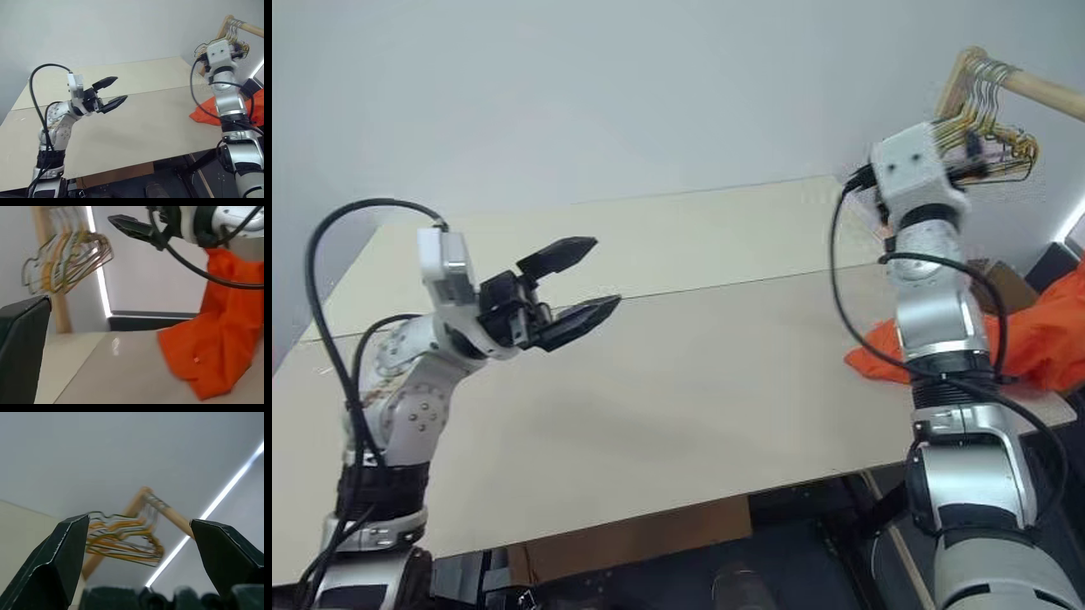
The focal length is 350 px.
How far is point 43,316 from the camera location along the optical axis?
0.315 feet

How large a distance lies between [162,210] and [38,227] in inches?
19.62

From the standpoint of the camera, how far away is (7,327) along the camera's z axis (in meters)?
0.076

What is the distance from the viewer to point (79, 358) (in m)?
0.685

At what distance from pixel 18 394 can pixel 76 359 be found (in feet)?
2.011

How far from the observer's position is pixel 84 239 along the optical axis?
2.689 ft

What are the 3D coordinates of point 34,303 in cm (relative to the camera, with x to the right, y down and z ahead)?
(-2.7, 0.0, 9.4)

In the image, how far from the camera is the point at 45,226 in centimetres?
79.3

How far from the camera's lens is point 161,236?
0.405 meters

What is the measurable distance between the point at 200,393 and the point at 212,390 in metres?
0.017

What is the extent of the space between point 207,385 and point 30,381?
456 millimetres

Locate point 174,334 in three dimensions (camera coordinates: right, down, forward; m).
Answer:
(0.083, 0.057, 0.680)

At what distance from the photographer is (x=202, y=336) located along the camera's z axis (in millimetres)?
633

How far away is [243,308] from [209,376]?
4.79 inches

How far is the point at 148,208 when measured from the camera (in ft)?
1.253

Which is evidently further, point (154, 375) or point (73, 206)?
point (73, 206)

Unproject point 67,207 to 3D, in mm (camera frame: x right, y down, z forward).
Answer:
(-146, -222, 774)

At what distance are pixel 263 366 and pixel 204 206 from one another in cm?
29.6

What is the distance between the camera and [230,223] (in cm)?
34.7
